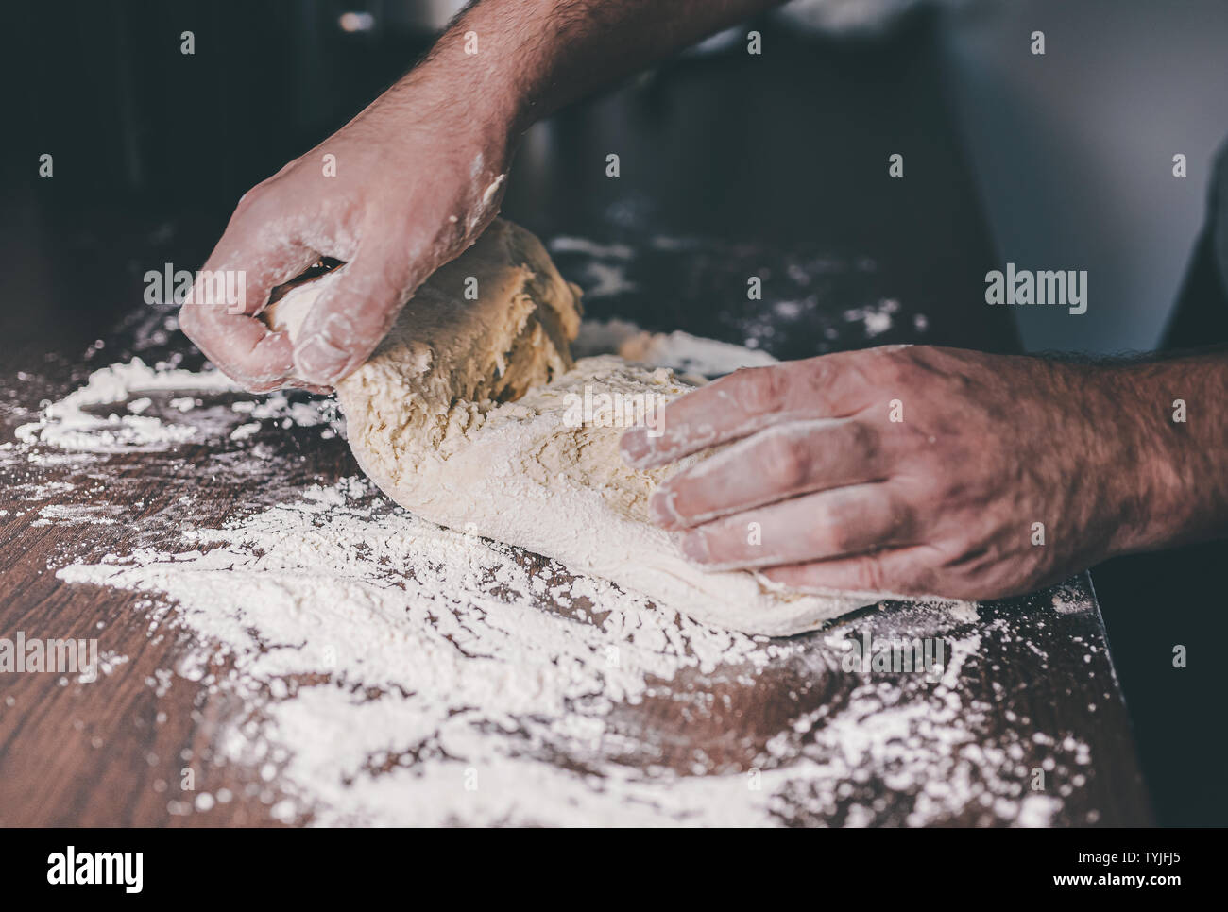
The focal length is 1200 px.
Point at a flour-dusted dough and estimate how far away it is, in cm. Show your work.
Pixel: (519, 437)
Endpoints: (327, 275), (789, 633)
Span in the image = √((789 − 327)² + (633 − 275)²) = 584 px
True span ≈ 20.0 cm
Distance = focal length × true span / span in the image = 1200 × 20.0 / 584 = 41.1 cm
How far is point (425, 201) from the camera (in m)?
0.376
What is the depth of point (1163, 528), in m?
0.376
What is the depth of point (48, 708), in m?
0.336
